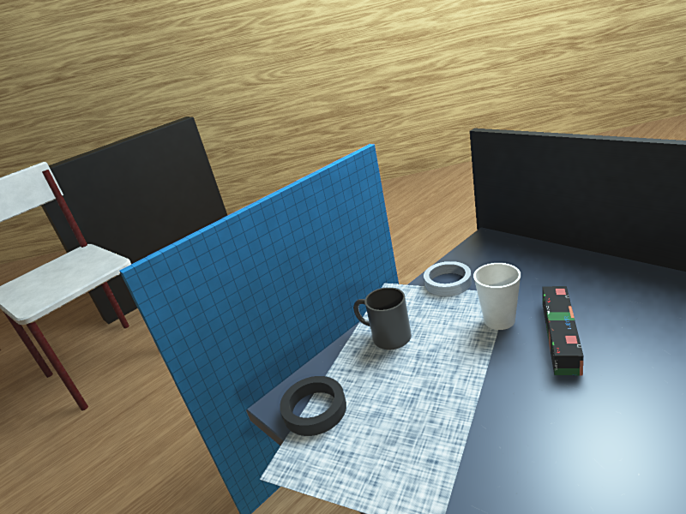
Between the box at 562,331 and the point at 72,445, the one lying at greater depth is the point at 72,445.
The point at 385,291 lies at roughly 92.4 centimetres from the camera.
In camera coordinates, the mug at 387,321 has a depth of 87.1 centimetres.
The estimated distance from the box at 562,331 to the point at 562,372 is 6.6 centimetres.
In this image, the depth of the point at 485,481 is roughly 64.3 centimetres.
